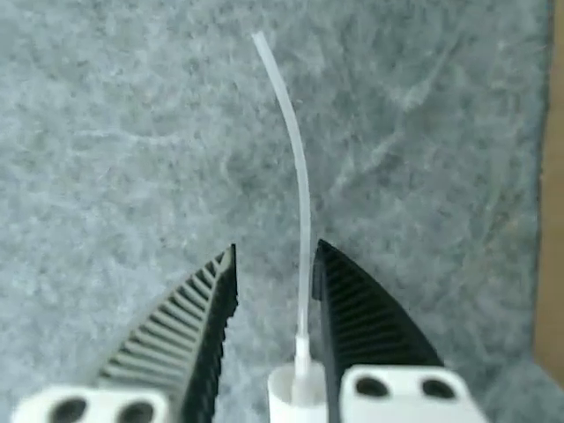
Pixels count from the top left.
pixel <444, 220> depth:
14.9 cm
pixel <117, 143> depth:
14.7 cm
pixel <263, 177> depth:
14.8 cm
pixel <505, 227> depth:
14.9 cm
